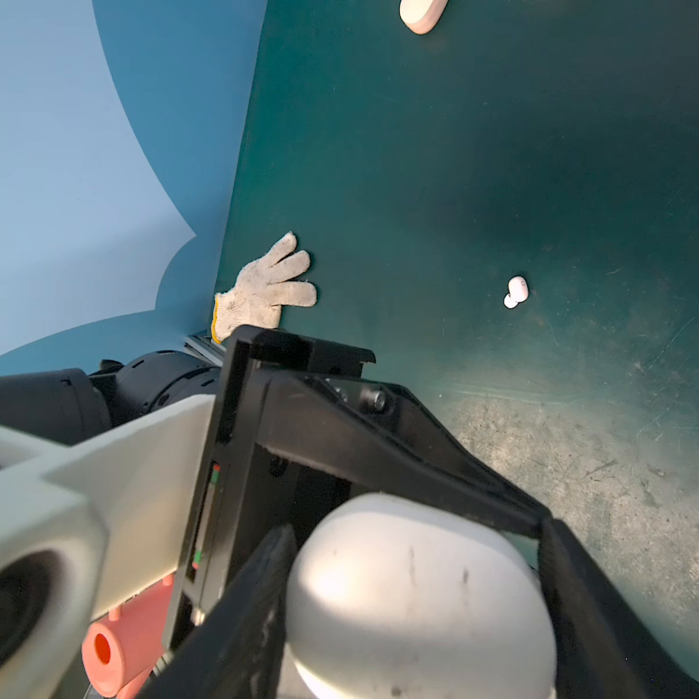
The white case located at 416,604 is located 18 mm from the end effector's fingertips.
